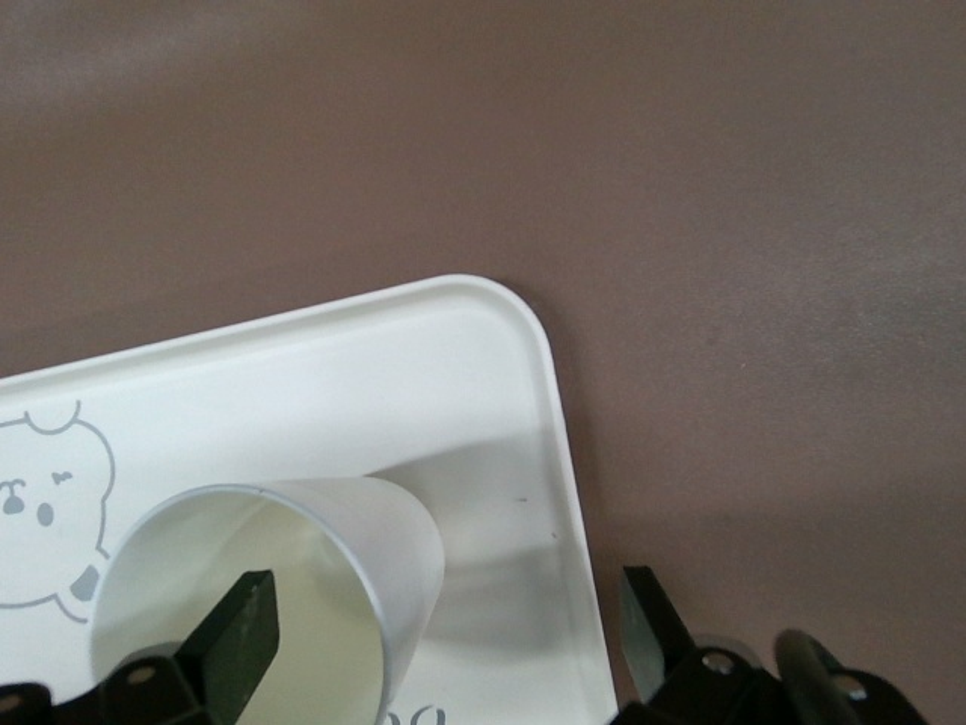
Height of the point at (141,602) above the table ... 0.07 metres.
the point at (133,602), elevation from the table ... 0.07 metres.
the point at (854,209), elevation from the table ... 0.00 metres.
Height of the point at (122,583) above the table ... 0.08 metres.
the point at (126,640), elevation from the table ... 0.08 metres.
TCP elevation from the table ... 0.04 metres.
